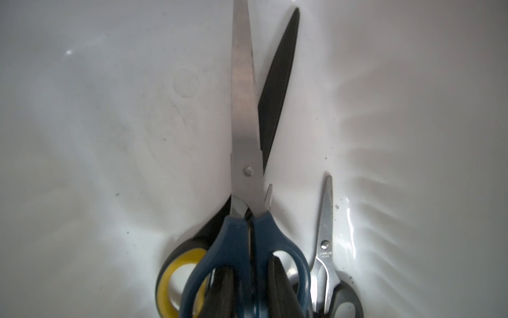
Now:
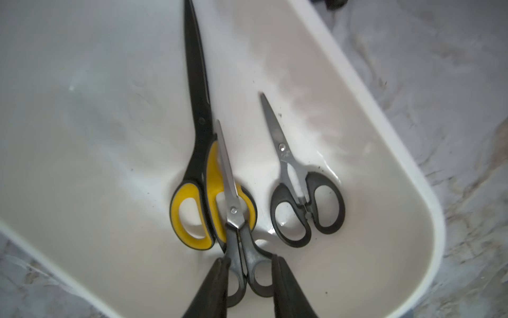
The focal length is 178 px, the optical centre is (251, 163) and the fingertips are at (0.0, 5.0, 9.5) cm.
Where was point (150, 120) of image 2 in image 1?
[175, 143]
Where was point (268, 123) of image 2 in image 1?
[319, 211]
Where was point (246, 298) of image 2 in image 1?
out of view
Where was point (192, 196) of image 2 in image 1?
[196, 263]
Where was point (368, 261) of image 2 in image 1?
out of view
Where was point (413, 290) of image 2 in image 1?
out of view
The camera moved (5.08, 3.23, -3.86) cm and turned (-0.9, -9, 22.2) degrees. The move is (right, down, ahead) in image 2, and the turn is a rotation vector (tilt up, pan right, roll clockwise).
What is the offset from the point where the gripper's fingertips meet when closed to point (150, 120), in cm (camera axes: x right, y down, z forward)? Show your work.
Same point in image 1: (175, 143)
Lens distortion: small
Corrected for the turn = (175, 143) rotated by (0.9, 9, -22.2) degrees = (203, 165)
Shift in x = 203 - 150 = 53 px
Pixels from centre = 203 - 251 = -48 px
Depth = (focal length × move right - pixels from centre × move ahead) / shift = (178 × 5.08 - (-48) × (-3.86)) / 53 = (904.24 - 185.28) / 53 = 718.96 / 53 = 13.6 cm
Right of the camera ≈ -7.7 cm
Down from the camera ≈ -3.0 cm
Offset = (right, down, depth) - fingertips = (-7.7, -3.0, 13.6) - (0.0, 5.0, 9.5) = (-7.7, -8.0, 4.1) cm
Between the fingers? no
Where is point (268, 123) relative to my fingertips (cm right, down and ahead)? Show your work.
Same point in image 1: (319, 211)
Lens distortion: small
Corrected for the turn = (319, 211) rotated by (0.9, 9, -22.2) degrees = (367, 175)
Shift in x = 367 - 268 = 99 px
Pixels from centre = 367 - 251 = 116 px
Depth = (focal length × move right - pixels from centre × move ahead) / shift = (178 × 5.08 - 116 × (-3.86)) / 99 = (904.24 - (-447.76)) / 99 = 1352 / 99 = 13.7 cm
Right of the camera ≈ 1.3 cm
Down from the camera ≈ -2.8 cm
Offset = (right, down, depth) - fingertips = (1.3, -2.8, 13.7) - (0.0, 5.0, 9.5) = (1.3, -7.8, 4.2) cm
Between the fingers? no
